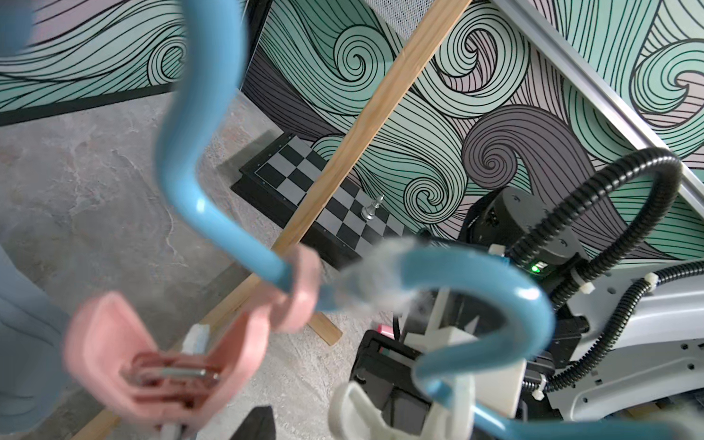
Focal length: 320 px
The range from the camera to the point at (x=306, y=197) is 37.9 cm.
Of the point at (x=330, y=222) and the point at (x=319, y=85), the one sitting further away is the point at (x=319, y=85).
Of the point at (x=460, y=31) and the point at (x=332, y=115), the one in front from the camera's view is the point at (x=460, y=31).
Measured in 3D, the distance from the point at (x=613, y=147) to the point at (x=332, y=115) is 53.9 cm.
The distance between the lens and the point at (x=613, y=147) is 55.2 cm.
